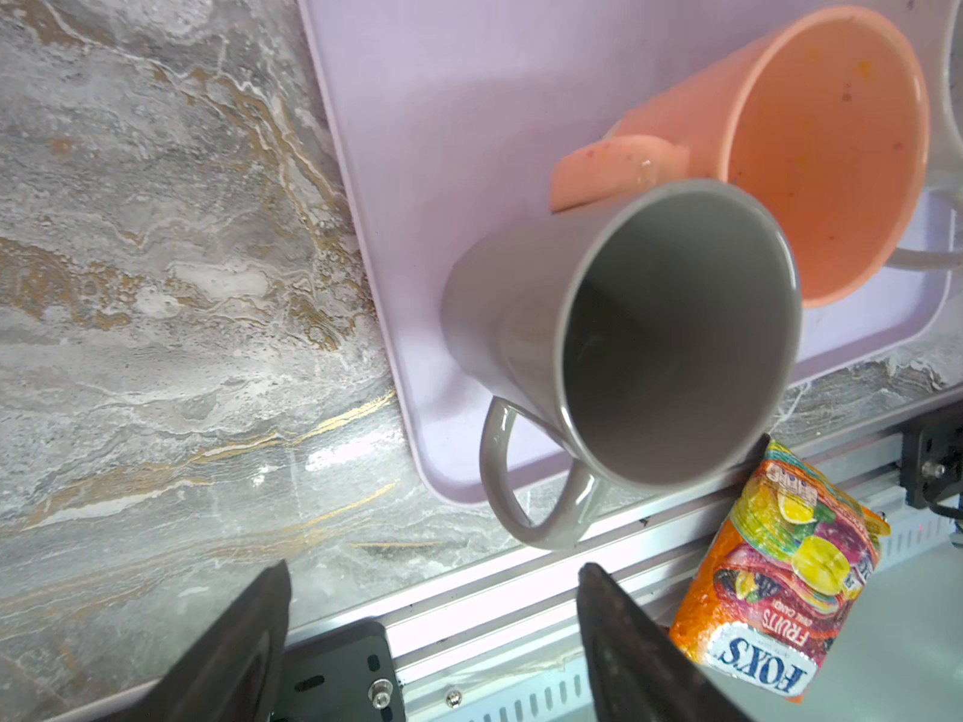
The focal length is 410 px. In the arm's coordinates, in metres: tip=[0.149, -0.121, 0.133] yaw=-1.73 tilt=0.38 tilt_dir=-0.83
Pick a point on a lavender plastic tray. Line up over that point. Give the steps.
Lavender plastic tray: at (467, 88)
Where the gripper would land: (377, 415)
Gap right in the image ≈ 0.046 m
Gap up in the image ≈ 0.149 m
Image right, in the arm's axes = (cos(yaw), sin(yaw)) = (cos(-1.73), sin(-1.73)) = (-0.159, -0.987)
Image up, in the arm's axes = (-sin(yaw), cos(yaw)) = (0.987, -0.159)
Move = gap right × image right + gap up × image up = 0.046 × (-0.159, -0.987) + 0.149 × (0.987, -0.159) = (0.140, -0.069) m
Goal = tip + move = (0.149, -0.121) + (0.140, -0.069) = (0.289, -0.190) m
Length of the move = √(0.140² + (-0.069)²) = 0.156 m
Already lined up (within 0.02 m)? 0.156 ≥ 0.02, so no
